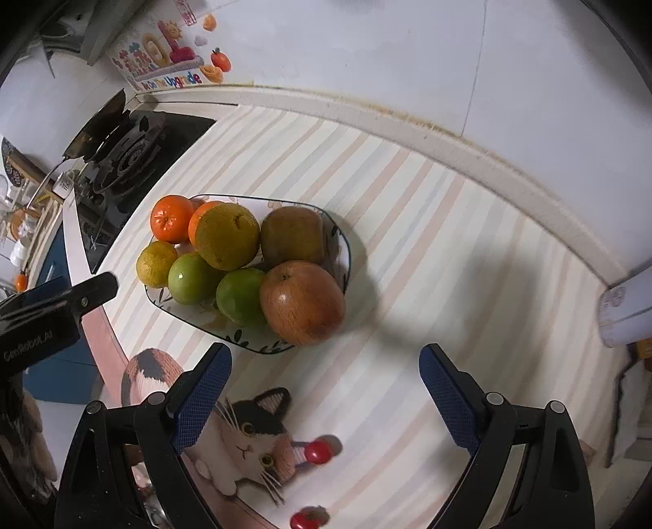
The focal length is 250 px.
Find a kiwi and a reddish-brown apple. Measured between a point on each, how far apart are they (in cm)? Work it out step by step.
Kiwi: at (291, 234), depth ~ 20.2 cm
Reddish-brown apple: at (302, 300), depth ~ 16.7 cm
Offset in the image plane ~ 5.1 cm
Depth offset = 20.2 - 16.7 = 3.5 cm
Total distance = sqrt(offset in the image plane**2 + depth offset**2) = sqrt(5.1**2 + 3.5**2) = 6.2 cm
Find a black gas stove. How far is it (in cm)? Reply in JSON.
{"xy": [130, 154], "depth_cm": 42.2}
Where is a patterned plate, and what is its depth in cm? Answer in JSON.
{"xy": [340, 243], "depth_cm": 23.4}
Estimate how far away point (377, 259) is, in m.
0.252
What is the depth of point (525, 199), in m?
0.220
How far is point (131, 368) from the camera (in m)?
0.263
